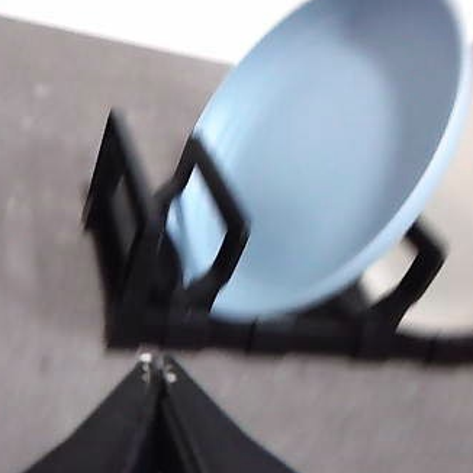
(1) To protect a centred gripper from the black plate rack located at column 151, row 309, on which side should a bumper pad go, right or left?
Solution: Left.
(2) Within the frame, could more equal-width items be lined up side by side to the right of the black plate rack located at column 151, row 309 than to its left?
Solution: Yes.
